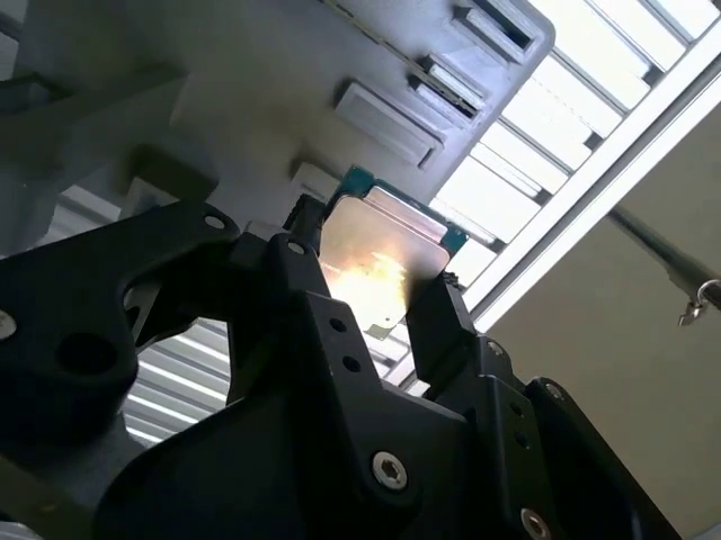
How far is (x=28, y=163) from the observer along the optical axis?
0.355 feet

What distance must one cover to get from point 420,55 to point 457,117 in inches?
1.47

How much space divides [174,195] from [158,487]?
188mm

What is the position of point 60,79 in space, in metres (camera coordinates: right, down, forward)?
(-0.151, -0.096, 0.222)

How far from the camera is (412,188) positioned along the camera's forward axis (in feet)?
0.83

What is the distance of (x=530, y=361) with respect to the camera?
4.742 feet

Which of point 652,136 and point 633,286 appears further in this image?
point 633,286

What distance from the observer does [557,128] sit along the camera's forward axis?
245mm

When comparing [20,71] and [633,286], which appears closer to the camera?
[20,71]

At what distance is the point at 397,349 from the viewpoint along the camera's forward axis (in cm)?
32.7

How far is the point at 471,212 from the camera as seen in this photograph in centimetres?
27.0

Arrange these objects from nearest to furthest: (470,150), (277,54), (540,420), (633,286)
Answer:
(540,420) → (277,54) → (470,150) → (633,286)

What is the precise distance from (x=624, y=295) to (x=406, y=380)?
47.61 inches

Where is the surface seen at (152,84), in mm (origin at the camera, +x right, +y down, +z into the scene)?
(-89, -80, 191)

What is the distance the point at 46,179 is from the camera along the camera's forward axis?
0.11 m

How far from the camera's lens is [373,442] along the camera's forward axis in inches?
2.54

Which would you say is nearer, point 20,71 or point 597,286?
point 20,71

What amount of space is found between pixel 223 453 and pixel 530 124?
0.24 m

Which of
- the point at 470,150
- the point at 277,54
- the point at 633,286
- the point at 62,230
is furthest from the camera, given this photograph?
the point at 633,286

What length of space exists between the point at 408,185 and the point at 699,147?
3.904 ft

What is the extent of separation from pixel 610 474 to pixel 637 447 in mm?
2004

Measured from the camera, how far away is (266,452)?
66 millimetres

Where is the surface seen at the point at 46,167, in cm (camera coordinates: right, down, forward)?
(-8.0, -2.6, 11.2)
